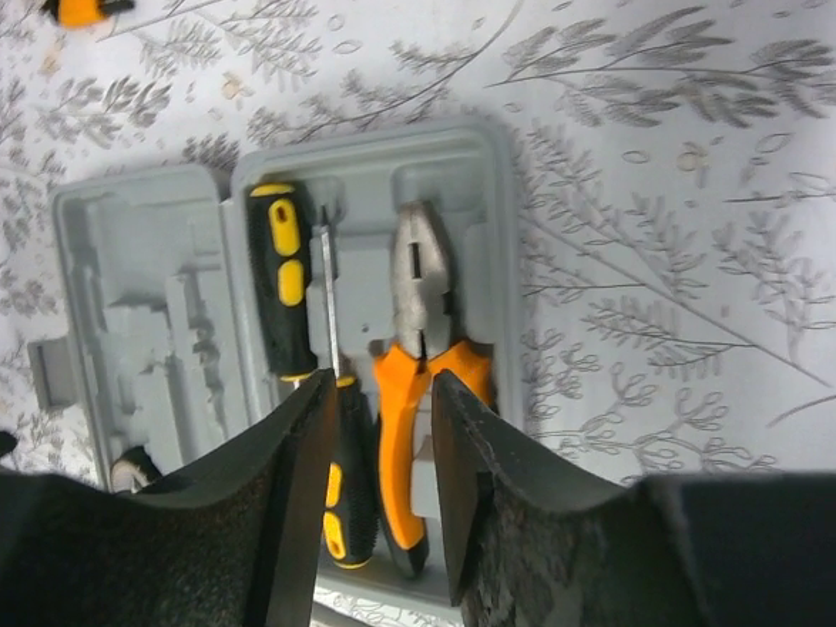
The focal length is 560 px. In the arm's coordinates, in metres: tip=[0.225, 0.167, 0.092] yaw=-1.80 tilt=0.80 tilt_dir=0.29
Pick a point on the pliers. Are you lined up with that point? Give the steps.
Pliers: pixel (426, 348)
Going straight down, the gripper lands at: (467, 327)
Error right in the image ≈ -0.015 m
Error up in the image ≈ -0.010 m
Image right, in the arm's axes = (cos(yaw), sin(yaw)) = (cos(-1.80), sin(-1.80)) = (-0.227, -0.974)
Image up, in the arm's axes = (-sin(yaw), cos(yaw)) = (0.974, -0.227)
Move = error right × image right + error up × image up = -0.015 × (-0.227, -0.974) + (-0.010) × (0.974, -0.227) = (-0.006, 0.017) m
New position = tip + move = (0.225, 0.167) + (-0.006, 0.017) = (0.219, 0.184) m
Length of the move = √((-0.006)² + 0.017²) = 0.018 m
Lined up (within 0.02 m)? 0.018 < 0.02, so yes
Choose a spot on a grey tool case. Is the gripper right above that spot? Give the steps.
Grey tool case: pixel (160, 358)
Going straight down, the gripper lands at: (467, 327)
Error right in the image ≈ -0.167 m
Error up in the image ≈ -0.034 m
Image right, in the arm's axes = (cos(yaw), sin(yaw)) = (cos(-1.80), sin(-1.80)) = (-0.227, -0.974)
Image up, in the arm's axes = (-sin(yaw), cos(yaw)) = (0.974, -0.227)
Move = error right × image right + error up × image up = -0.167 × (-0.227, -0.974) + (-0.034) × (0.974, -0.227) = (0.005, 0.170) m
New position = tip + move = (0.225, 0.167) + (0.005, 0.170) = (0.230, 0.337) m
Length of the move = √(0.005² + 0.170²) = 0.170 m
Lined up (within 0.02 m)? 0.170 ≥ 0.02, so no
